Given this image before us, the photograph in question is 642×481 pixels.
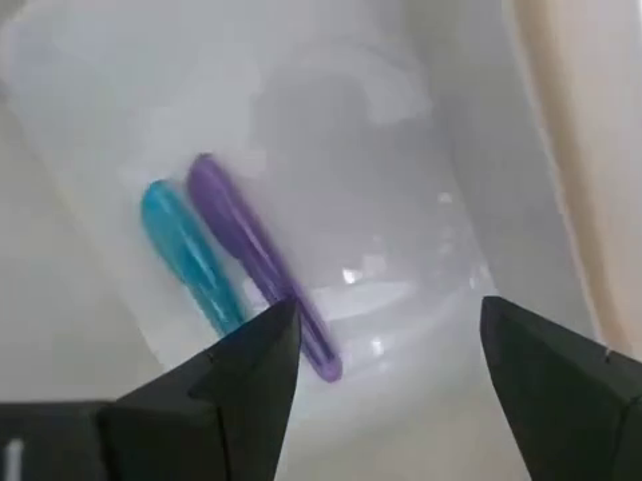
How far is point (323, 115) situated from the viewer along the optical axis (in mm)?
142

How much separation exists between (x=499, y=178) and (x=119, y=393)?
156mm

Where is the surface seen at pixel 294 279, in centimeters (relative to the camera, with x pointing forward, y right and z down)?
(15.4, -0.9, 1.4)

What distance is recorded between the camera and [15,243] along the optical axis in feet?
0.488

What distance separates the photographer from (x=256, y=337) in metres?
0.082

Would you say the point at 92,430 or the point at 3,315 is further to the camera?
the point at 3,315

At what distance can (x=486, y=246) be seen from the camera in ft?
0.501

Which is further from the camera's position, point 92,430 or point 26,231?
point 26,231

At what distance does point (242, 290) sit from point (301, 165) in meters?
0.048

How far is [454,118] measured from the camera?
0.462 feet

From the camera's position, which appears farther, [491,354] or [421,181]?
[421,181]

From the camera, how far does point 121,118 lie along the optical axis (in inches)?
5.53

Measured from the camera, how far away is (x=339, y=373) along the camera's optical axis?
16.3 cm

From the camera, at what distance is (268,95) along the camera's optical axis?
5.52 inches

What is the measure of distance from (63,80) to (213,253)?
6.9 cm

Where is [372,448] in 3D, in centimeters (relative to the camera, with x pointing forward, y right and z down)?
(17.2, 2.1, 8.4)

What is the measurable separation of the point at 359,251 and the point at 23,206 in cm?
11.0

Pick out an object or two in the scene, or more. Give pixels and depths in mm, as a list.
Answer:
- purple marker (258, 261): 151 mm
- teal marker (191, 261): 146 mm
